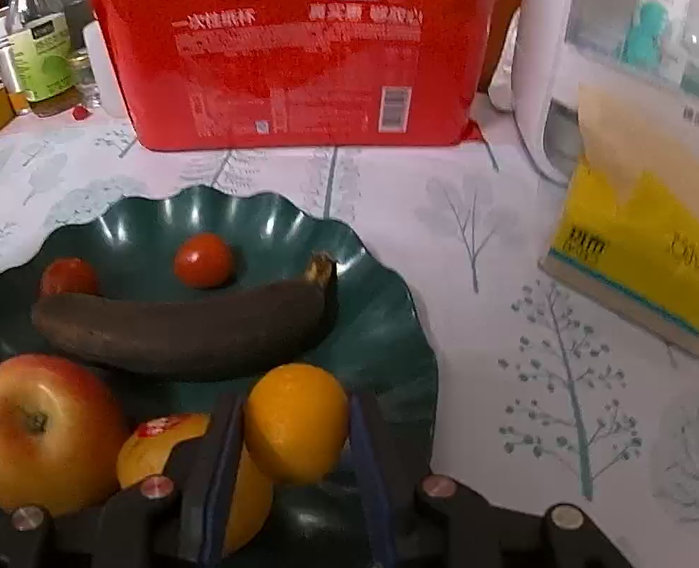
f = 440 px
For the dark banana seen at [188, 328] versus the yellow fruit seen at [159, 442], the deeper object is the dark banana.
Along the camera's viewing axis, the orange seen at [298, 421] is 10.7 centimeters out.
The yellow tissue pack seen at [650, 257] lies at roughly 20.1 centimeters from the camera.
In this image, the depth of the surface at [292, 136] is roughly 32.0 centimeters.
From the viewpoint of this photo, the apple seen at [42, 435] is 11.0 centimeters away.
